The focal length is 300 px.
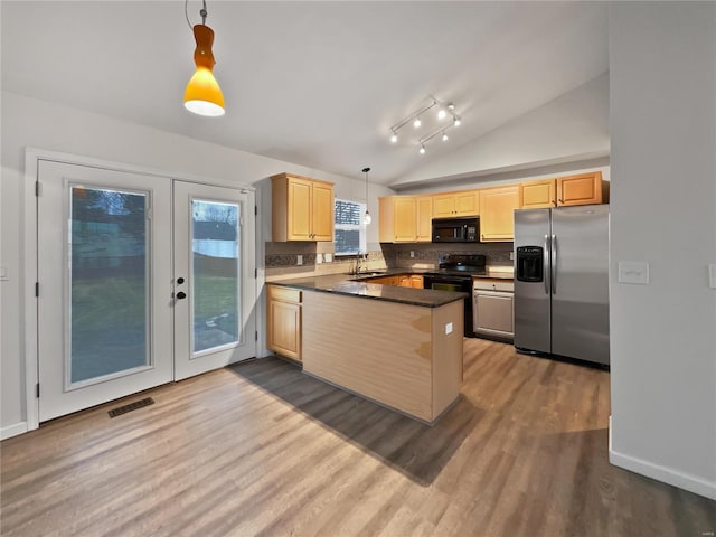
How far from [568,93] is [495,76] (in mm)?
1274

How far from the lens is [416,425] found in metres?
2.38

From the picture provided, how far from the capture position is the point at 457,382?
2725 mm

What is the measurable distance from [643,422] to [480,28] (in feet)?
10.3

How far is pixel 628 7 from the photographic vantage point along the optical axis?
1.82 m

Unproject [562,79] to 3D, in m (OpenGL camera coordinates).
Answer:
(2.36, 2.18, -3.53)

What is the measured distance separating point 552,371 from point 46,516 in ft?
13.8

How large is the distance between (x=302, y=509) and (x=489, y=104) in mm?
4439

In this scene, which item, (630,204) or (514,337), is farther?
(514,337)

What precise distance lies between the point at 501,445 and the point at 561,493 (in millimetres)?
451

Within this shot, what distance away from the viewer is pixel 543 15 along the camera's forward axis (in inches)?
101

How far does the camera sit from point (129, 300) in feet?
9.38

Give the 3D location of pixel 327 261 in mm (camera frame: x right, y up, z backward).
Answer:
(-480, 114, -4758)

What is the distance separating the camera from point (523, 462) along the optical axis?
1.95 m

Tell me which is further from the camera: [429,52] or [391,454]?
[429,52]

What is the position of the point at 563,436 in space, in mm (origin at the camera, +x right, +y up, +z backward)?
(1487, -1220, -2207)

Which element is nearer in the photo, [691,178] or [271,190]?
[691,178]

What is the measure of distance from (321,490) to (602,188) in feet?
14.9

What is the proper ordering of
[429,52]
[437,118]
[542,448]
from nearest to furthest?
[542,448], [429,52], [437,118]

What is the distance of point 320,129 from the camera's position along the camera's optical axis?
354cm

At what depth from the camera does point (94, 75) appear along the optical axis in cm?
226

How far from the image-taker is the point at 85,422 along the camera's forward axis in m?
2.46

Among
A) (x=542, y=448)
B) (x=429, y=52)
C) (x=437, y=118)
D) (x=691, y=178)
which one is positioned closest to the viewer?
(x=691, y=178)
